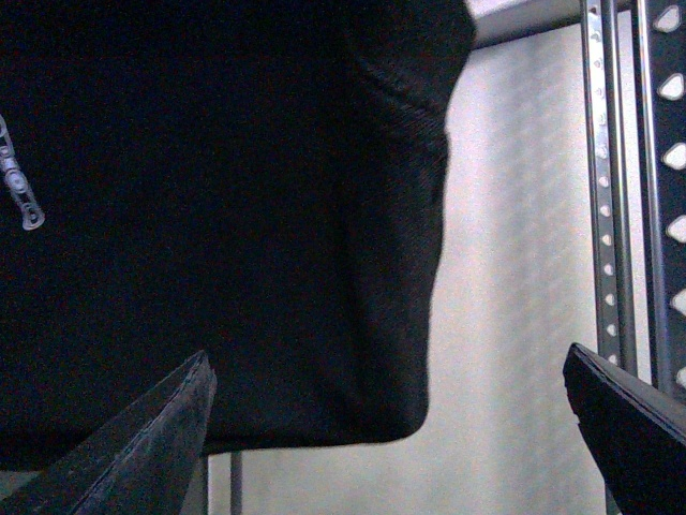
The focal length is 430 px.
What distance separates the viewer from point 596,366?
8.7cm

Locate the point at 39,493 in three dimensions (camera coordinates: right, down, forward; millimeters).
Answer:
(-44, 33, 61)

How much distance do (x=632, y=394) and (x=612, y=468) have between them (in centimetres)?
1.7

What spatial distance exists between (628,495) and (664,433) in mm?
17

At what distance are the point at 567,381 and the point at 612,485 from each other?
0.022 meters

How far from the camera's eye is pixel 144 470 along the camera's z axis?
7.2 cm

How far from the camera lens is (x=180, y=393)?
8.3 centimetres

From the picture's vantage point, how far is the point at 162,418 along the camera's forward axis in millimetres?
77

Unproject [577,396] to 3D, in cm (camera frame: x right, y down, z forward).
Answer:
(5.1, 2.9, 9.3)

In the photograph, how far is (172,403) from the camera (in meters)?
0.080

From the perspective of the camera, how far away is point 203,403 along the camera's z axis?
9.5 cm

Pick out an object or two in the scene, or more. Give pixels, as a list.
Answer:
- T-shirt (215, 215)

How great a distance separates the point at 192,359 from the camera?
93 mm

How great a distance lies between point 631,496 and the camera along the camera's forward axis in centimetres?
7.8
